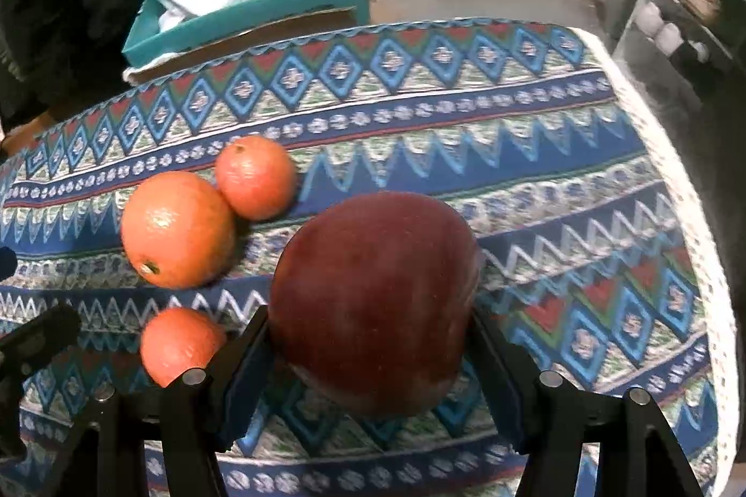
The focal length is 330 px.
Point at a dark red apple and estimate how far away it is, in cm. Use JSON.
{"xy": [376, 300], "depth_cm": 8.2}
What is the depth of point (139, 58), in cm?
32.0
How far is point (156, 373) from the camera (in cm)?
11.8
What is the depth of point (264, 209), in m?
0.165
